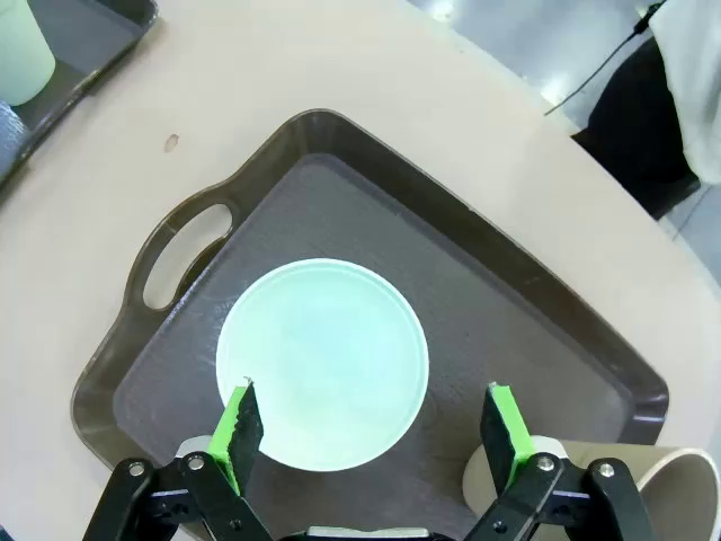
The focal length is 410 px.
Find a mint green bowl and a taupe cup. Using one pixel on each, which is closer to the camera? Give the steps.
Mint green bowl: at (321, 363), depth ≈ 21.8 cm
Taupe cup: at (676, 496), depth ≈ 14.0 cm
Depths: 14.0 < 21.8
Answer: taupe cup
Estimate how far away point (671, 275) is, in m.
0.323
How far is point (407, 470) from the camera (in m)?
0.252
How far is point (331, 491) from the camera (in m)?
0.242
